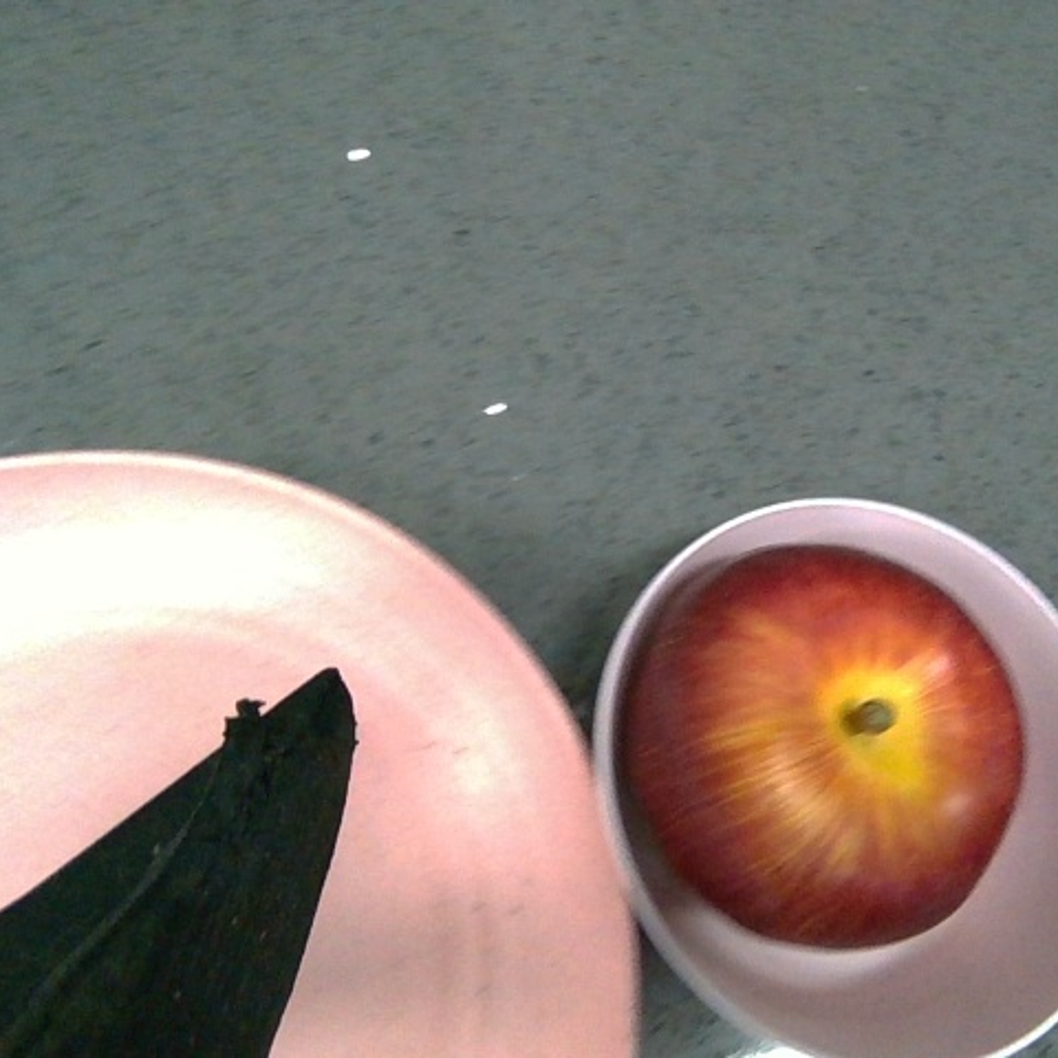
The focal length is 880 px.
estimated depth of the plate at column 117, row 594 - 203 mm
width of the apple at column 823, row 728 in scene - 75 mm
the bowl at column 975, row 986 depth (from camera) - 182 mm
